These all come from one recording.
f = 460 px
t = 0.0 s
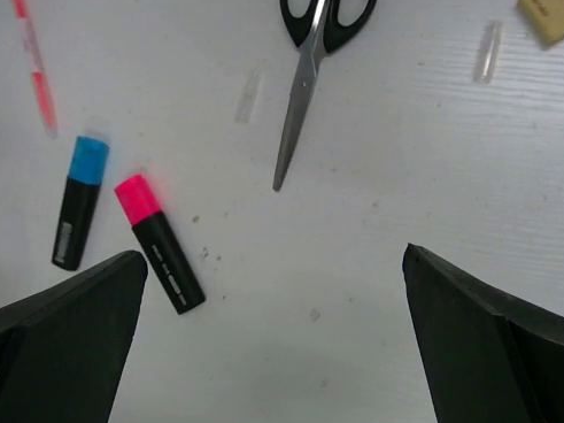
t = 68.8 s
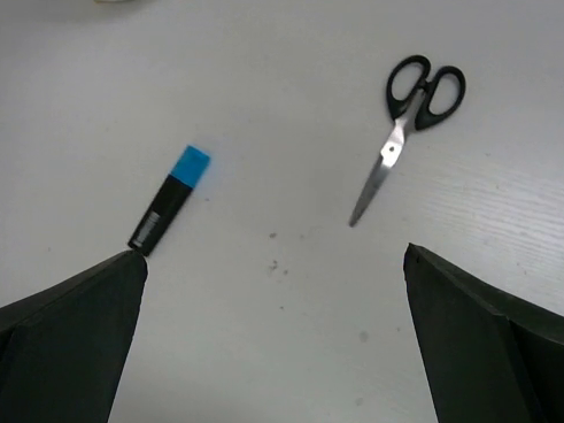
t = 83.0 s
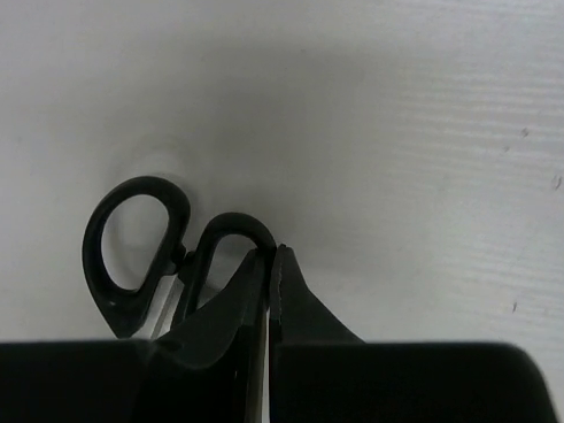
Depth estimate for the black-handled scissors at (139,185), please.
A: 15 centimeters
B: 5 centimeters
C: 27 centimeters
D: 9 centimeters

A

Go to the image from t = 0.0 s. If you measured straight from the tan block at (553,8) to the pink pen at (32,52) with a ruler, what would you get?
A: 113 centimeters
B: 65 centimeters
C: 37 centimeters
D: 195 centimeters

C

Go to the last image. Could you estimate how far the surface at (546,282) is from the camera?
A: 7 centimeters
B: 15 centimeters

B

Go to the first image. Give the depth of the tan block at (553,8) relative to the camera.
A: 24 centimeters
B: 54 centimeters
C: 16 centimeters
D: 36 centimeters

A

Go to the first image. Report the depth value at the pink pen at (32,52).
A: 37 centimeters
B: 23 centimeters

A

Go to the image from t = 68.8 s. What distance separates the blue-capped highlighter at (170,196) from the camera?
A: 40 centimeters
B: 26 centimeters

A

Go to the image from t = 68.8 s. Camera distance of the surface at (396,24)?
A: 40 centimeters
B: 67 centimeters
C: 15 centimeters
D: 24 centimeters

A

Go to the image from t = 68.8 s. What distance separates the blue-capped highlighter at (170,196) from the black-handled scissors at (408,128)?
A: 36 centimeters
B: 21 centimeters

B

